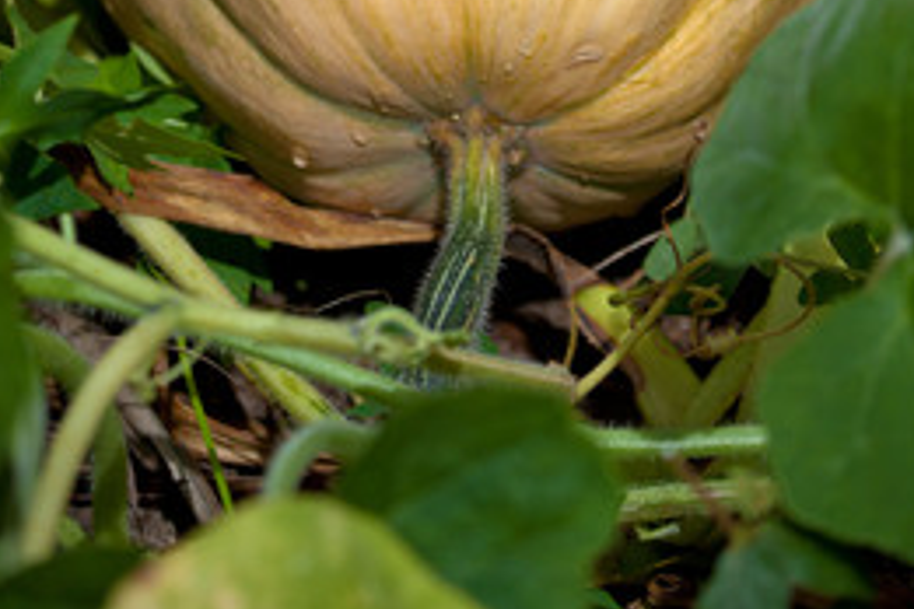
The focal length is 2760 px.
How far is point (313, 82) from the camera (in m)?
0.916
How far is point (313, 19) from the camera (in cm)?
90.1
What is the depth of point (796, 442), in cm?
70.7
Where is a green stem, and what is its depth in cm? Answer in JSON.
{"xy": [250, 323], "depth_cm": 72.9}
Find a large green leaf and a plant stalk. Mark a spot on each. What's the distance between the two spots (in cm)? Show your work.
Large green leaf: pixel (295, 589), depth ~ 63.7 cm
Plant stalk: pixel (89, 428), depth ~ 69.0 cm
Gap across the image ~ 6.1 cm
Depth gap = 69.0 - 63.7 = 5.3 cm
Total distance = sqrt(gap across the image**2 + depth gap**2) = sqrt(6.1**2 + 5.3**2) = 8.1 cm
